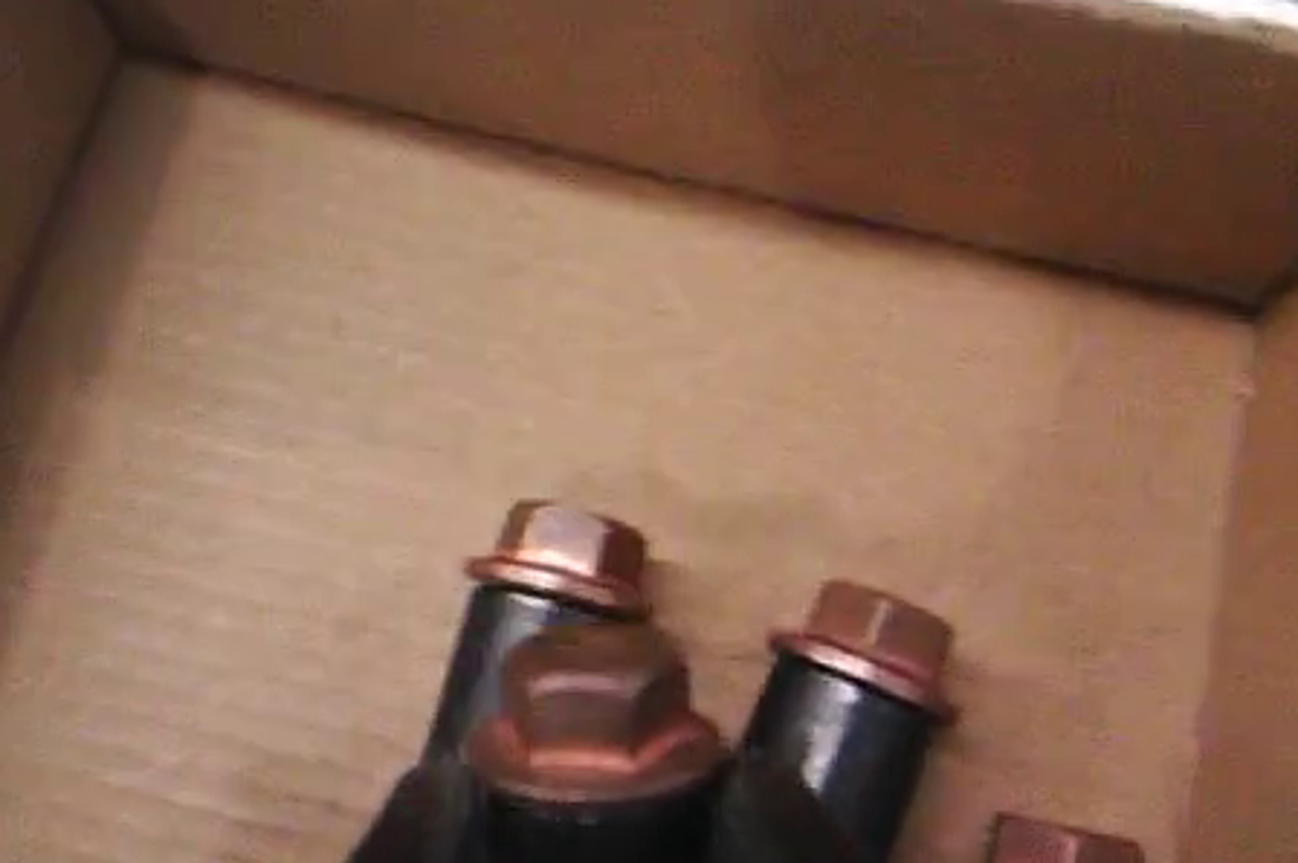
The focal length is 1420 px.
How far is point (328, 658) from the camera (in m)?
0.155
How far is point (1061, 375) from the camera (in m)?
0.163
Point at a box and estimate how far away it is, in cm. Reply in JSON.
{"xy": [189, 207], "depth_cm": 16.6}
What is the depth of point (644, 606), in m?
0.146
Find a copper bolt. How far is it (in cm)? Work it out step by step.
Pixel: (563, 551)
Opposite edges: (498, 536), (645, 571)
Size in the image = √((645 − 498)² + (571 − 536)²) = 151 px
Physical size ≈ 1.6 cm
Depth = focal length × physical size / size in the image = 1420 × 1.6 / 151 = 15.0 cm
